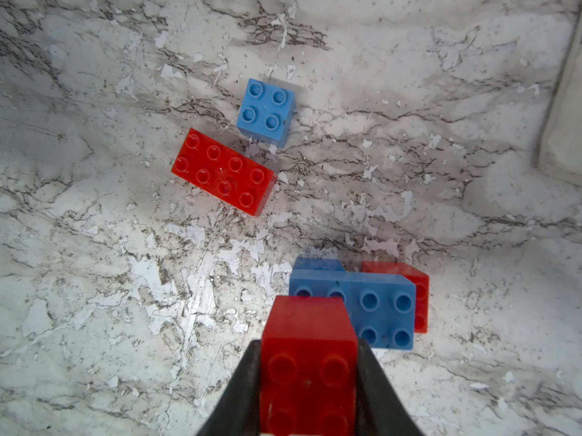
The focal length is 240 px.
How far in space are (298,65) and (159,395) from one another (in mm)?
254

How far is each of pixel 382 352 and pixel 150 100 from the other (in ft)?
0.813

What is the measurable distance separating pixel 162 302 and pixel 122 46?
0.606ft

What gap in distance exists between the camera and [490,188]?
0.170 meters

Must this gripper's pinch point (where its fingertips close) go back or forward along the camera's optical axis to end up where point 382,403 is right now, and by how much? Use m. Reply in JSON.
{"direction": "back", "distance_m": 0.039}

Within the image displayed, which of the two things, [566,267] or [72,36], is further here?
[72,36]

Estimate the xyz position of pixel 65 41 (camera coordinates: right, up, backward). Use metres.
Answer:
(-0.173, 0.127, -0.195)

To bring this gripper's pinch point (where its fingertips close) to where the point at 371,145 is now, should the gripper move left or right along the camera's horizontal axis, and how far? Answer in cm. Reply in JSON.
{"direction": "right", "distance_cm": 5.4}

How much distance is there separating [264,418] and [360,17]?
22.5 cm

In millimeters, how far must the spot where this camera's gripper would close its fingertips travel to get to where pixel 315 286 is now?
32

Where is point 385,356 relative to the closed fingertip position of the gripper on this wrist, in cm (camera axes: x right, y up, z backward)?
(6.5, -4.4, -8.2)

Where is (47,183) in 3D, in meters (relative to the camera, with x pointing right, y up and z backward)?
(-0.187, 0.025, -0.197)

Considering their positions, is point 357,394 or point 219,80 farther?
point 219,80

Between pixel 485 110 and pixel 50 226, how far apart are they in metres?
0.336

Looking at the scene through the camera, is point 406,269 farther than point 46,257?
No

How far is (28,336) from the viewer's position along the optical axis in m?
0.199

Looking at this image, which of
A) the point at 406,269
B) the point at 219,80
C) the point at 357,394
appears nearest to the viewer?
the point at 357,394

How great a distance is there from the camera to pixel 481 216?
0.560ft

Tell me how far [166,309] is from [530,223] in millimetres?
274

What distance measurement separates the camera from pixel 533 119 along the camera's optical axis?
16.8cm

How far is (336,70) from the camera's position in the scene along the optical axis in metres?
0.179

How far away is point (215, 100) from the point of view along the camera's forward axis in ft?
0.611

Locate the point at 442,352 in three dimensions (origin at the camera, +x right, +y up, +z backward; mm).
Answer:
(110, -91, -173)

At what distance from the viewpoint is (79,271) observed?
0.641 feet

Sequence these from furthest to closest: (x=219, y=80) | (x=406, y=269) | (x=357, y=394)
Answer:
1. (x=219, y=80)
2. (x=406, y=269)
3. (x=357, y=394)

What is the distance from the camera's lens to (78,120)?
19.5 centimetres

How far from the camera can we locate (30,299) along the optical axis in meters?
0.199
